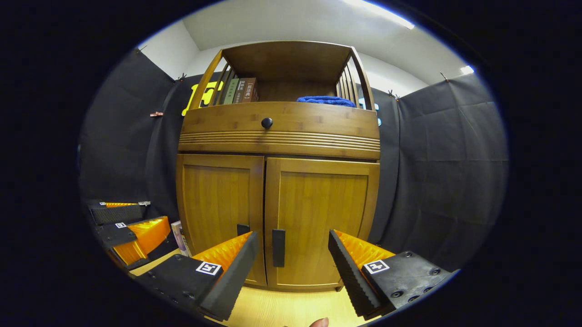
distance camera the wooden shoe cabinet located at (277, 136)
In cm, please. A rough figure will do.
I'd estimate 33 centimeters.
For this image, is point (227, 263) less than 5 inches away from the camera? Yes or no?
Yes.
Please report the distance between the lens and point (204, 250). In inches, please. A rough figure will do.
I'd say 13 inches.
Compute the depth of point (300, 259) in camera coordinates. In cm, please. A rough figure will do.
Close to 32 centimeters.
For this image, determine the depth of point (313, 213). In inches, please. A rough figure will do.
Around 13 inches.
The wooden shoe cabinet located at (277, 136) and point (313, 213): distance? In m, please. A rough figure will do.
Best guess: 0.22 meters.
